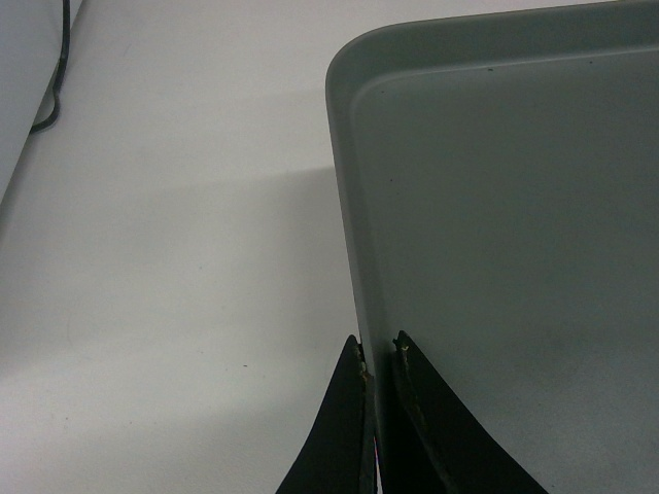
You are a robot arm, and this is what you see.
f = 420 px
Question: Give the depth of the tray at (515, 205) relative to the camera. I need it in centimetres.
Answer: 12.8 cm

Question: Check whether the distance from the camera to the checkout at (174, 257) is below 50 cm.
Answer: yes

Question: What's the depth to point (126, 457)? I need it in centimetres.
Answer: 15.3 cm

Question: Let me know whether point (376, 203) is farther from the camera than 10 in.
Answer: no

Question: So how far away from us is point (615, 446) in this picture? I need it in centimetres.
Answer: 9.3 cm

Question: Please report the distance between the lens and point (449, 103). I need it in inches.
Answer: 6.0 in

